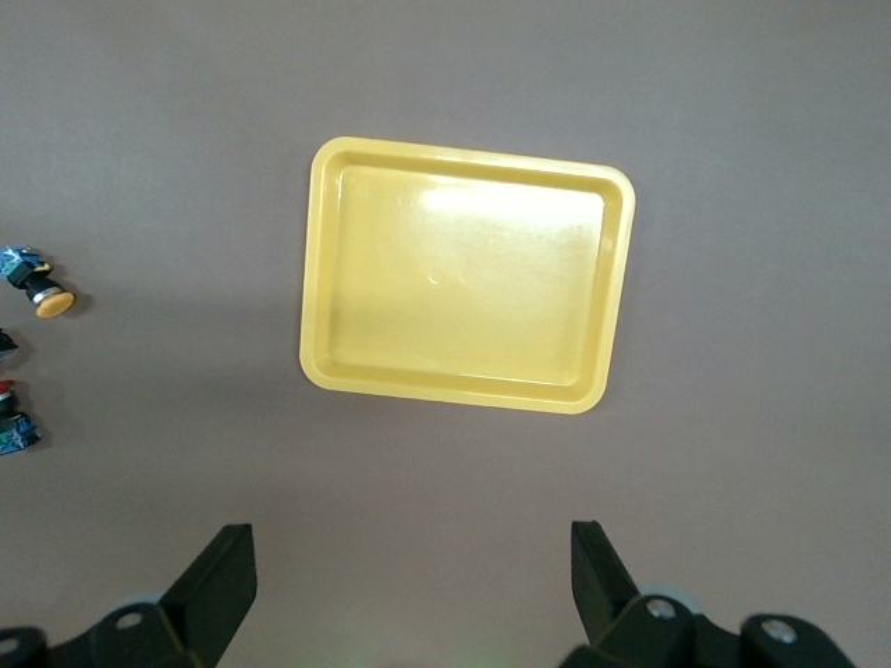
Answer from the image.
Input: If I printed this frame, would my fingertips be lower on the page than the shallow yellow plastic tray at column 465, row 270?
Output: Yes.
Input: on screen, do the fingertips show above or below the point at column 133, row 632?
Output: In the photo, the fingertips are above the point at column 133, row 632.
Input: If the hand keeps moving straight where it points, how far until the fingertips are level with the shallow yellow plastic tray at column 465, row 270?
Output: About 0.436 m along the axis.
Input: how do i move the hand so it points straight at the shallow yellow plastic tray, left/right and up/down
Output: 0.033 m right and 0.081 m up should do it.
